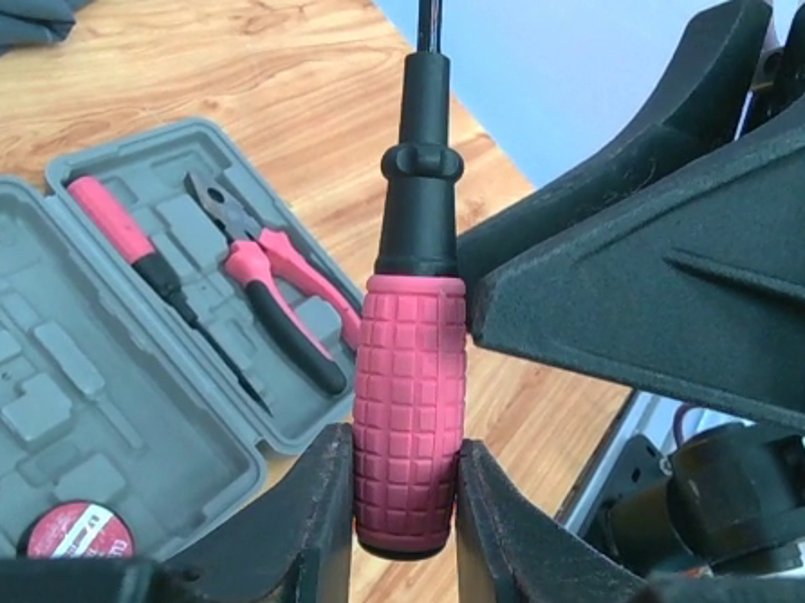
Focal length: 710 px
Which side of centre would the case at pixel 15,376 appear on in a copy of this photo wrongly mirrored left-to-right twice, right or left?
Answer: left
Which way must the camera pan, right or left, for the round pink tape measure to arrive at the middle of the frame?
Answer: left
